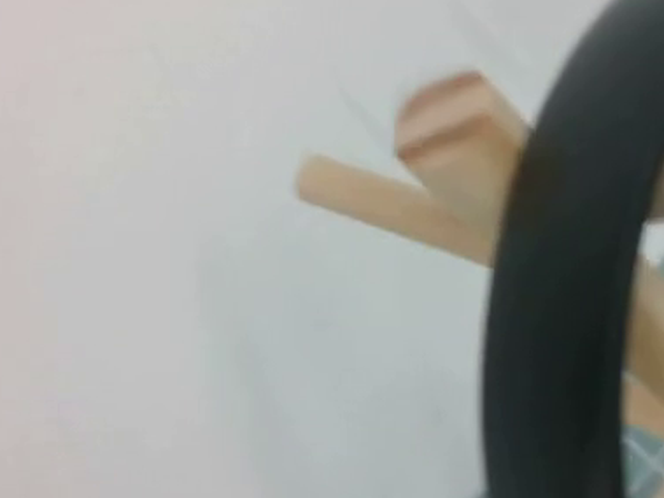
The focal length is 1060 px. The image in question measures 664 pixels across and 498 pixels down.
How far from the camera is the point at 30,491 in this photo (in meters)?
0.424

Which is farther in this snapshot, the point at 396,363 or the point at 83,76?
the point at 396,363

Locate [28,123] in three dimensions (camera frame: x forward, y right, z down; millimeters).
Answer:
(369, -102, -42)

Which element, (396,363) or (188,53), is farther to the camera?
(396,363)

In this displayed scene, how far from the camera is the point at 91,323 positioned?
0.405m

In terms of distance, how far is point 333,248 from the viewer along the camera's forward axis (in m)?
0.436

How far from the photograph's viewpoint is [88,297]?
40.0 centimetres

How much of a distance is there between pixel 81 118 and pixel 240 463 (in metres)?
0.170

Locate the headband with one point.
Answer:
(570,246)

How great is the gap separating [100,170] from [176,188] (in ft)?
0.093

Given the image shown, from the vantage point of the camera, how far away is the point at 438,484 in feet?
1.710

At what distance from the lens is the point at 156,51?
0.376 metres

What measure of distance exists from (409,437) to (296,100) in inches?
7.11

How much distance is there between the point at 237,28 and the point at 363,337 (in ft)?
0.482

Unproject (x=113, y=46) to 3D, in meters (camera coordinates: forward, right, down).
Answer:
(0.370, -0.074, -0.068)

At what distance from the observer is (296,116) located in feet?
1.331

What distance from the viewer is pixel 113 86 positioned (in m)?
0.375
